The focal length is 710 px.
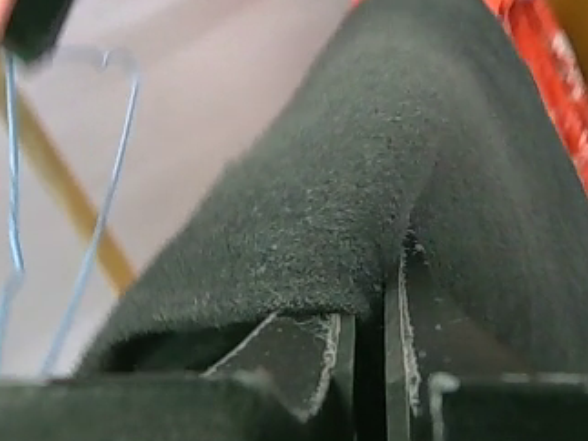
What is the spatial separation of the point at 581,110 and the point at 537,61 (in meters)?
0.060

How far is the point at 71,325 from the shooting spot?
2.606ft

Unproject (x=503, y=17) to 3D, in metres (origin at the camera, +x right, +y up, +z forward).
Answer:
(0.158, 0.154, 0.515)

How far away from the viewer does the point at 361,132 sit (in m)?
0.142

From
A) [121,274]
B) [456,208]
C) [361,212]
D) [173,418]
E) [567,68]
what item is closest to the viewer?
[173,418]

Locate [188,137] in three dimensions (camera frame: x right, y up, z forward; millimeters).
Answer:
(-111, 89, 776)

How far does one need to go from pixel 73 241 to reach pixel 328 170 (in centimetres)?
67.7

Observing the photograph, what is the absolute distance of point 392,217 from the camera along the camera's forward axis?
12.4 cm

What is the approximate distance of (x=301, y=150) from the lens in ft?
0.455

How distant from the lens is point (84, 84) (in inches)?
27.92

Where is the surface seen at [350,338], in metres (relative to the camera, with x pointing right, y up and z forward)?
(0.007, -0.015, 0.091)

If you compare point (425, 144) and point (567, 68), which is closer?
point (425, 144)

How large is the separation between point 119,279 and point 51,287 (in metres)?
0.303

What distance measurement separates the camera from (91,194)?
0.755 m

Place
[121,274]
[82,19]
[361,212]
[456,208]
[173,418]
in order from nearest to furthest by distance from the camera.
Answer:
1. [173,418]
2. [361,212]
3. [456,208]
4. [121,274]
5. [82,19]

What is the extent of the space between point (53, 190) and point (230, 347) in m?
0.390

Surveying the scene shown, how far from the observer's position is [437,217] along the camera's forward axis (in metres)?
0.137

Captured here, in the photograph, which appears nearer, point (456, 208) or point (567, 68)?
point (456, 208)

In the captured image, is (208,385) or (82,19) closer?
(208,385)

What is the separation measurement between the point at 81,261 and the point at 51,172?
1.108ft

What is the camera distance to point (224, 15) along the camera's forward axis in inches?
29.11

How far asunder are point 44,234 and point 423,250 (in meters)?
0.678

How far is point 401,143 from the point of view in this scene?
0.140 m
